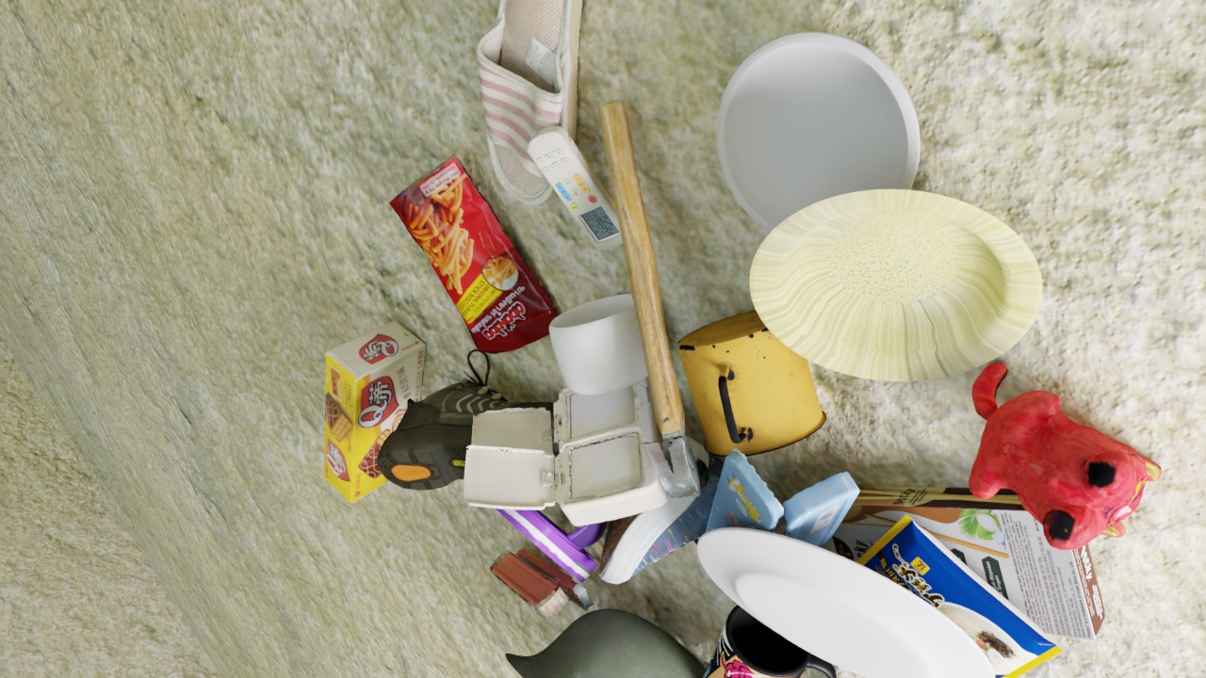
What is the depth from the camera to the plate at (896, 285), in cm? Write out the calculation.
Edge pixels: (748, 285), (1043, 285)
Physical size across the line of sight ≈ 20.1 cm
Size in the image = 1043 - 748 = 295 px
Focal length ≈ 860 px
Distance = focal length × physical size / size in the image = 860 × 20.1 / 295 = 58.6 cm
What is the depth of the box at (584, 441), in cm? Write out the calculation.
Edge pixels: (463, 494), (666, 494)
Physical size across the line of sight ≈ 18.7 cm
Size in the image = 666 - 463 = 203 px
Distance = focal length × physical size / size in the image = 860 × 18.7 / 203 = 79.2 cm
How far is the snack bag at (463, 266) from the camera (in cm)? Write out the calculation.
Edge pixels: (421, 178), (530, 343)
Physical size across the line of sight ≈ 21.2 cm
Size in the image = √((530 - 421)² + (343 - 178)²) = 198 px
Distance = focal length × physical size / size in the image = 860 × 21.2 / 198 = 92.1 cm
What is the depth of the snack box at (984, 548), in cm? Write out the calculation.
Edge pixels: (847, 511), (1104, 610)
Physical size across the line of sight ≈ 21.3 cm
Size in the image = √((1104 - 847)² + (610 - 511)²) = 275 px
Distance = focal length × physical size / size in the image = 860 × 21.3 / 275 = 66.6 cm
